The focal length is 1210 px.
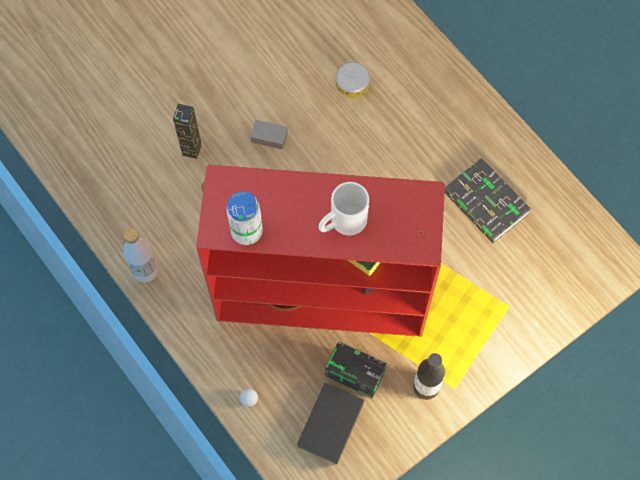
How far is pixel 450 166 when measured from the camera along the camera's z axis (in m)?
2.937

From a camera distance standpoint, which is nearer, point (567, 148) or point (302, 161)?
point (302, 161)

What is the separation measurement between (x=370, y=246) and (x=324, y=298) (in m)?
0.331

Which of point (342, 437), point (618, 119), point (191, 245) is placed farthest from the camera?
point (618, 119)

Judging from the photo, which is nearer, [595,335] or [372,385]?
[372,385]

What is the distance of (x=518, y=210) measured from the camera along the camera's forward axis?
286.3 centimetres

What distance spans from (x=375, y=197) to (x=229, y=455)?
1.437 m

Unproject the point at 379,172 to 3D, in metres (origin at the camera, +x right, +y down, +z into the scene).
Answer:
(0.144, -0.163, 2.932)

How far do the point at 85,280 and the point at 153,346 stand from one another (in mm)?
1254

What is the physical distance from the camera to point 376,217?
7.765 ft

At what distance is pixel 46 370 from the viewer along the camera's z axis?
144.19 inches

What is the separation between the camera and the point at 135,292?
111.20 inches

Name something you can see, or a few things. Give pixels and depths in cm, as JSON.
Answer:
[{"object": "box", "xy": [355, 369], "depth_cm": 267.4}, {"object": "mug", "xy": [347, 209], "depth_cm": 236.9}]

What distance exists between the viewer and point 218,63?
3040mm

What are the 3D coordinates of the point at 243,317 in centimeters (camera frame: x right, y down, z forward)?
(-17.6, 17.9, 279.4)

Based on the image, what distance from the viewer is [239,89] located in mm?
3014

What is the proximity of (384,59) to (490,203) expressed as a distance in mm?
472

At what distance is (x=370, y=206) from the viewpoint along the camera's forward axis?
237.5cm
